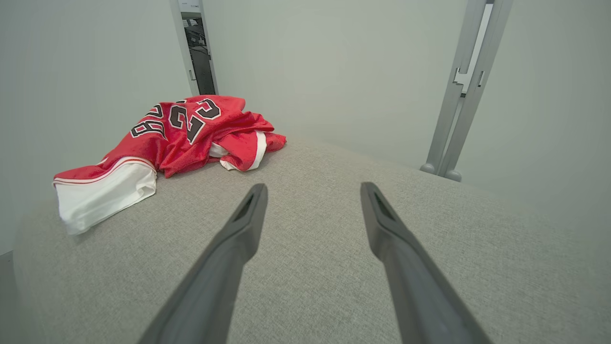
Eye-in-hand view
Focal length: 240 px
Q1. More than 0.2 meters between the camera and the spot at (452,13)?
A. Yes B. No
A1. A

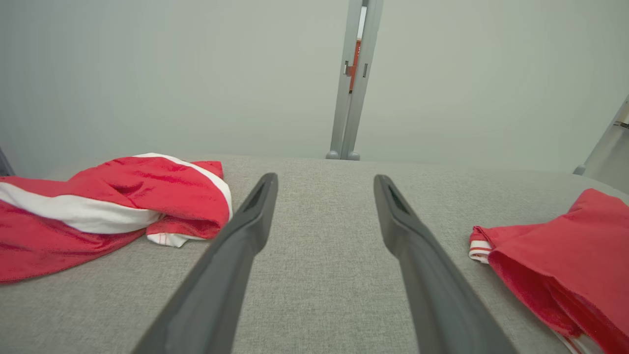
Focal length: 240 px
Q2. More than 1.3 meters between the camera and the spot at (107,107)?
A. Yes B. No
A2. B

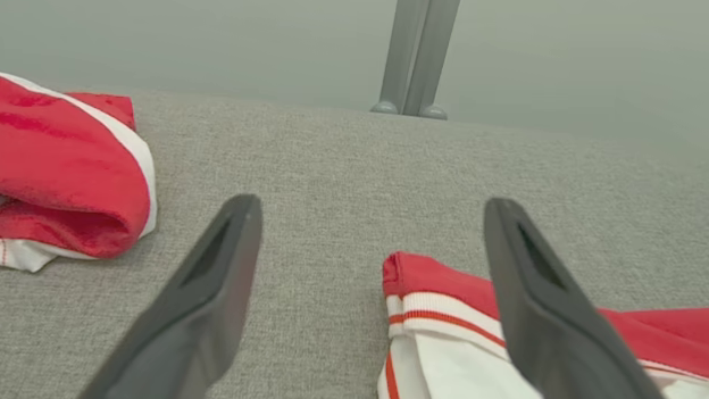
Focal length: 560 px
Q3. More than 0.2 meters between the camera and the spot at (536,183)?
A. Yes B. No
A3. A

